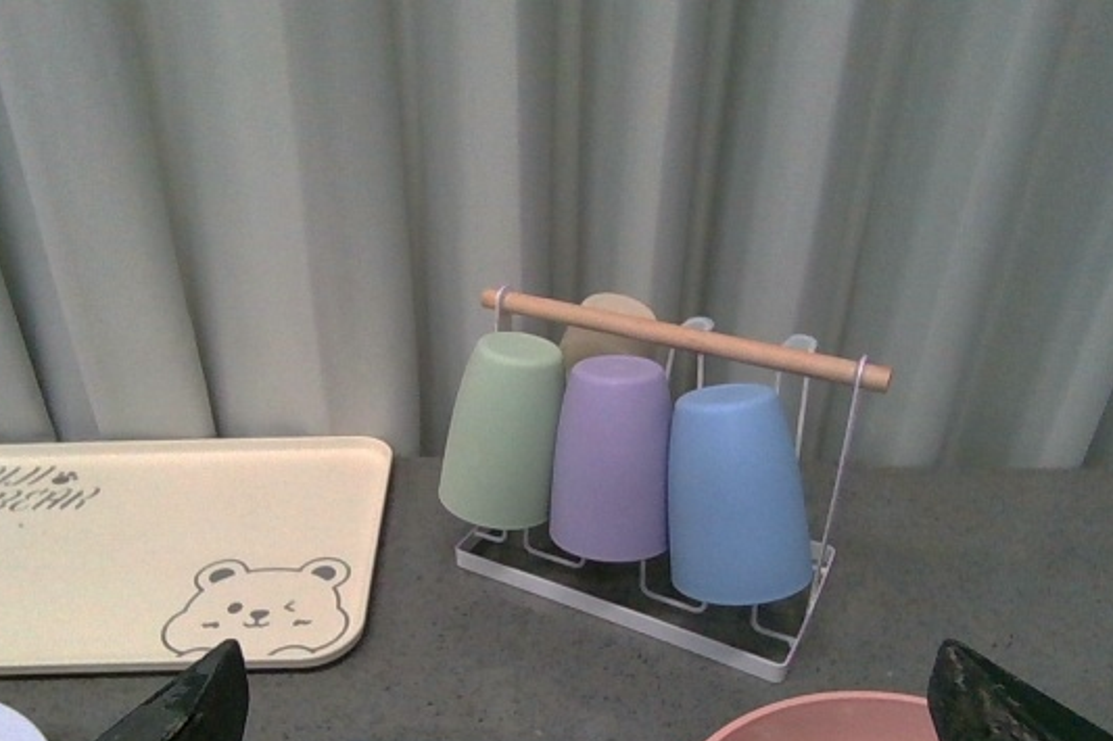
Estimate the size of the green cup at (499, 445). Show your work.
Real span ≈ 11.9 cm
Endpoints: (490, 526), (513, 333)
Span in the image = sqrt((513 - 490)^2 + (526 - 333)^2) = 194 px
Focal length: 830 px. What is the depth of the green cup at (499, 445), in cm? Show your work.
Depth = focal length * real span / span in the image = 830 * 11.9 / 194 = 50.9 cm
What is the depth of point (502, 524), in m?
0.518
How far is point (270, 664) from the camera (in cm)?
49.3
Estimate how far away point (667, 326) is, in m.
0.494
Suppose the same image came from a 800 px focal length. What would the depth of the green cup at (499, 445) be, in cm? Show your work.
Depth = focal length * real span / span in the image = 800 * 11.9 / 194 = 49.1 cm
